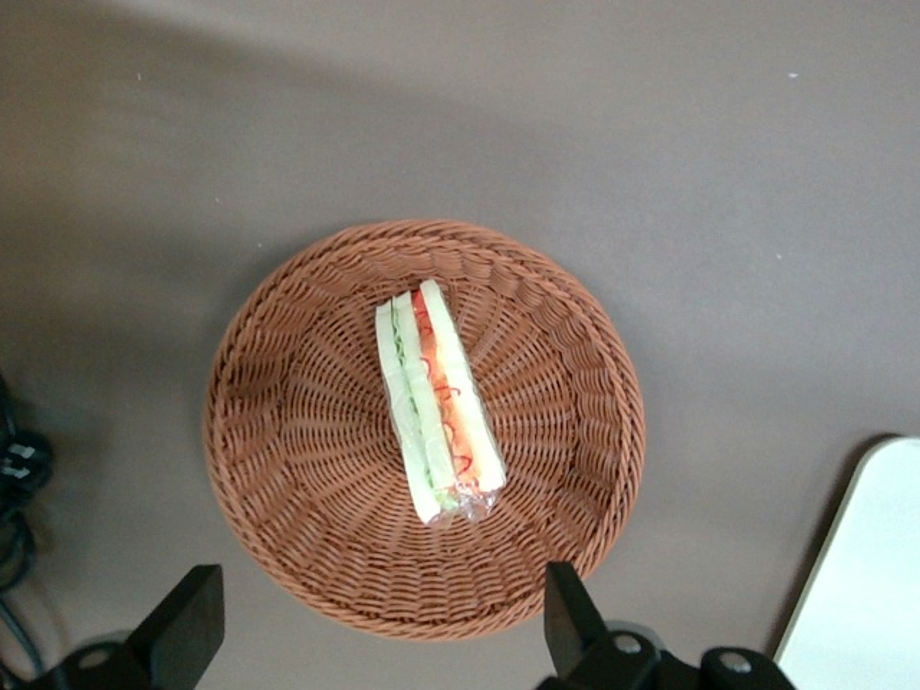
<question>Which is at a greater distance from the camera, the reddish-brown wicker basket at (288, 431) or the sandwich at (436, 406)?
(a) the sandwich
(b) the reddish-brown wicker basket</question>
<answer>(b) the reddish-brown wicker basket</answer>
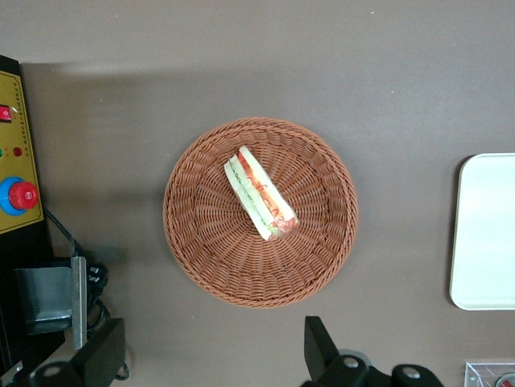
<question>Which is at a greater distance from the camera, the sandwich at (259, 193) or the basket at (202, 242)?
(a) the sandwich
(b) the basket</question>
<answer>(b) the basket</answer>
